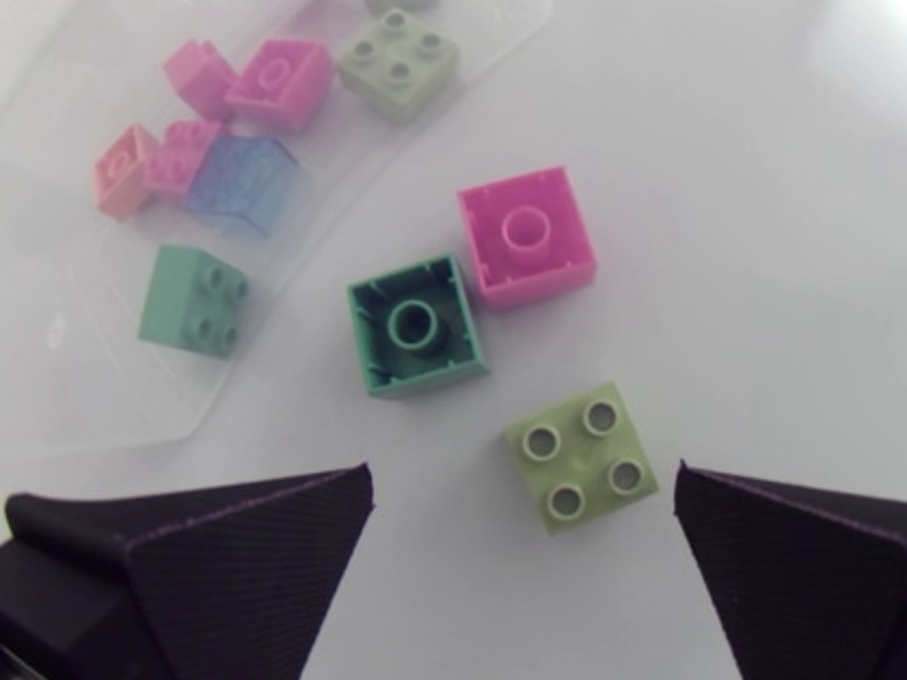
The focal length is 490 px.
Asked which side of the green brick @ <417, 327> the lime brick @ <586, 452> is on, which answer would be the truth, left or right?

right

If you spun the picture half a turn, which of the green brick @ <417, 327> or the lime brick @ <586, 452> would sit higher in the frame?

the lime brick

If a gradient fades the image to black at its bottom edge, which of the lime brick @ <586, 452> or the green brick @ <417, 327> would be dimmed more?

the lime brick

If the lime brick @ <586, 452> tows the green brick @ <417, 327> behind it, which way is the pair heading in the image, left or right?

right

